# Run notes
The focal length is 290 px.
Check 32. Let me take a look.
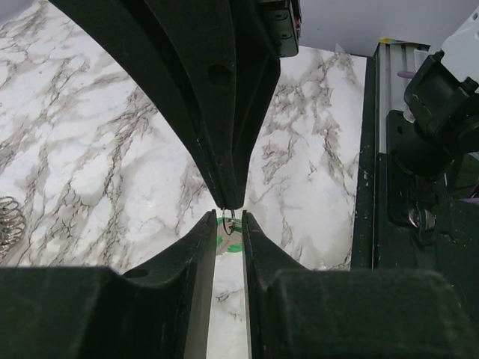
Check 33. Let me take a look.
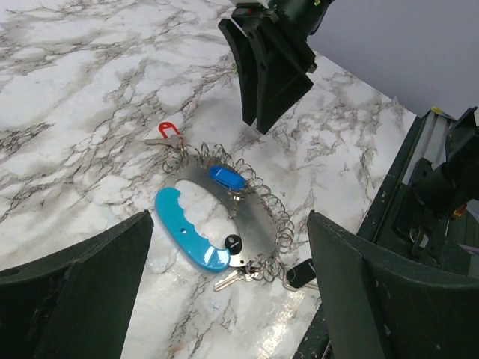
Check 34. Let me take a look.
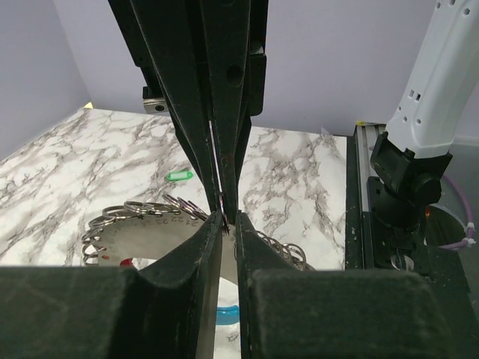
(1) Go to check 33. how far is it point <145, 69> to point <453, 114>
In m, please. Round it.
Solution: roughly 0.65 m
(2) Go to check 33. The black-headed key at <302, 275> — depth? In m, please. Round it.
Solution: roughly 0.33 m
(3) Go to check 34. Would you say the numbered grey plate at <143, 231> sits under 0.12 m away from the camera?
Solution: nope
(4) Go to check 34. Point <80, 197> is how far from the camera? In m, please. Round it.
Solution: roughly 0.53 m
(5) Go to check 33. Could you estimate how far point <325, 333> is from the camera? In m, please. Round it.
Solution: roughly 0.30 m
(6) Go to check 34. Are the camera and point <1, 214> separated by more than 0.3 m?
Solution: yep
